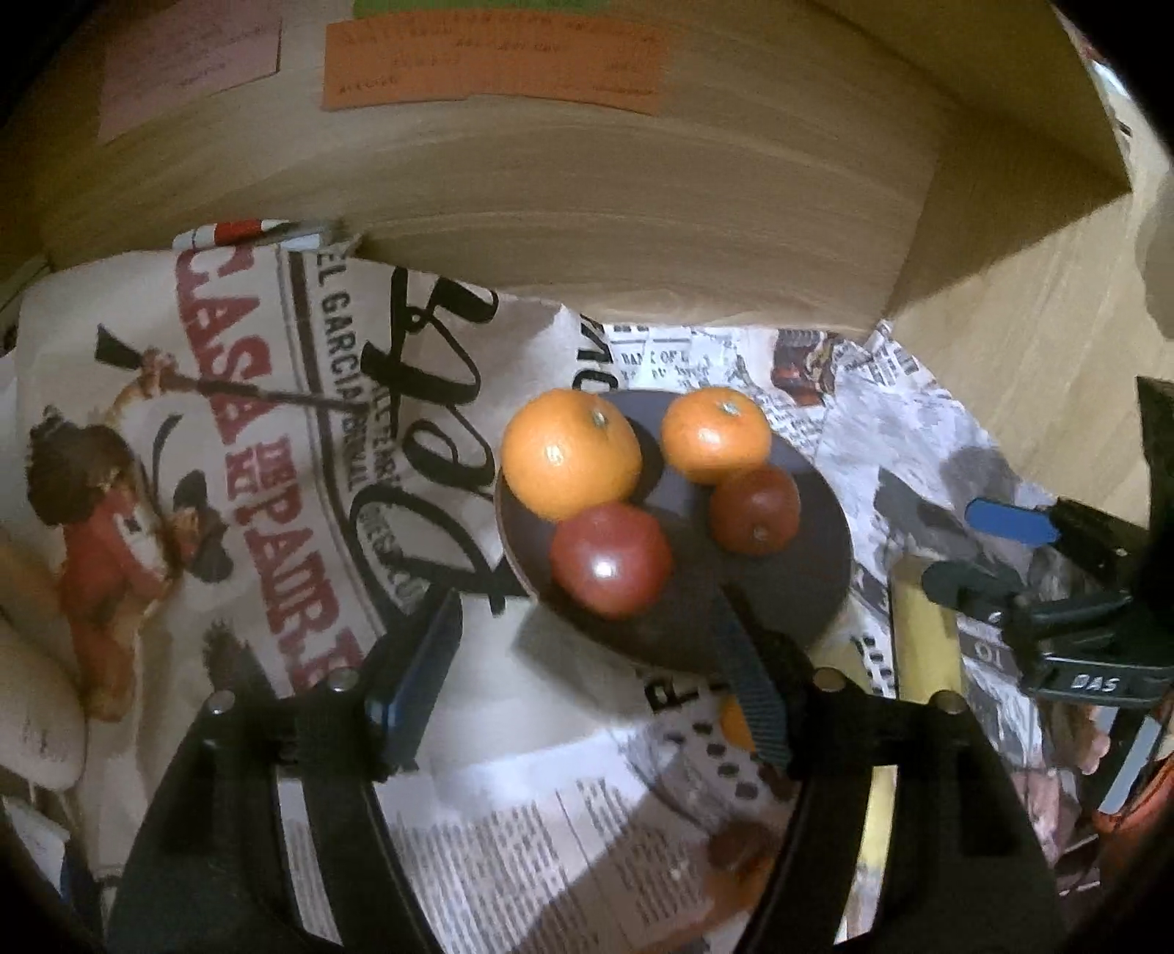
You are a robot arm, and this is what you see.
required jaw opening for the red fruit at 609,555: 4cm
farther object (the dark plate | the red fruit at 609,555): the dark plate
